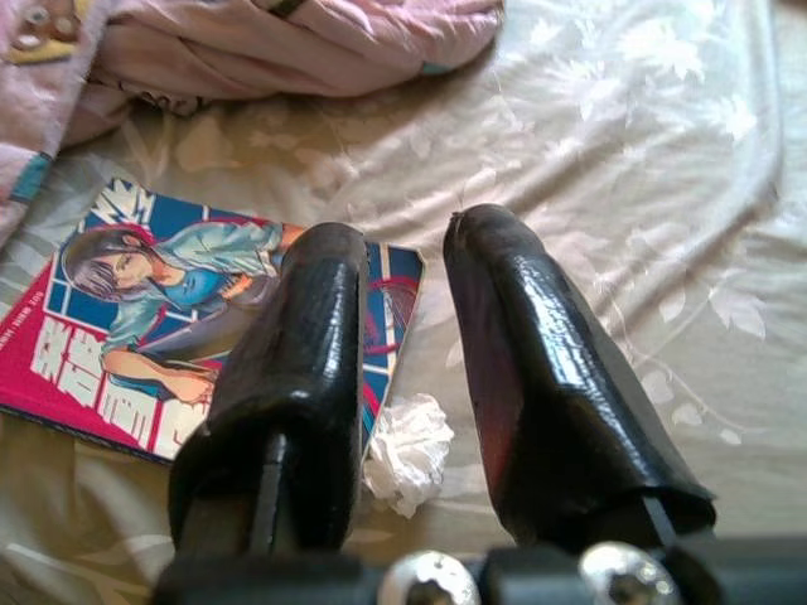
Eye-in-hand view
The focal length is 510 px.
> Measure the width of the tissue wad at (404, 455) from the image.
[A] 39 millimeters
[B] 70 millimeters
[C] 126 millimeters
[A]
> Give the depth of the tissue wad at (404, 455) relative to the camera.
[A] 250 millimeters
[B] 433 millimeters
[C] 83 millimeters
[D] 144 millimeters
[A]
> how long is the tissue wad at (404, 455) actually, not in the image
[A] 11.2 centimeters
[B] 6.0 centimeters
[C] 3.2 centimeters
[B]
